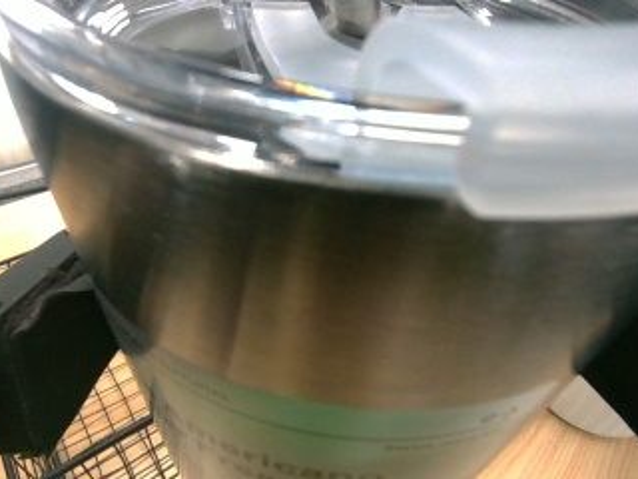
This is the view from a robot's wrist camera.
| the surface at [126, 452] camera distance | 245 mm |
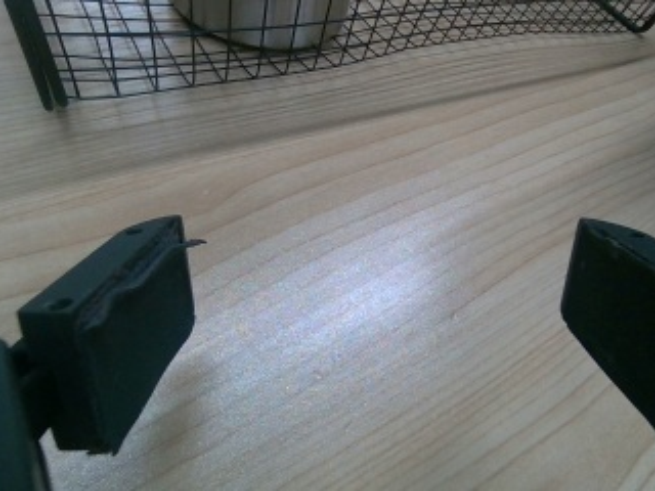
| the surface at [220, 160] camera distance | 162 mm |
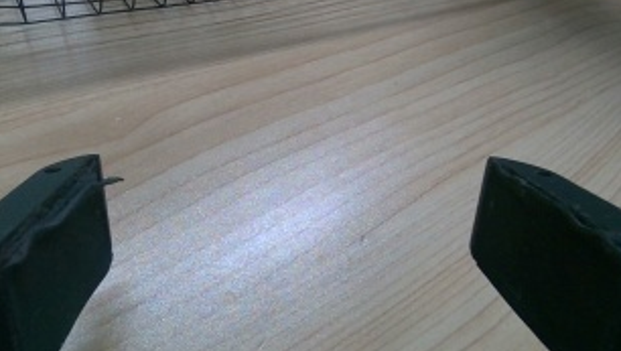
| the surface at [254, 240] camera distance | 136 mm |
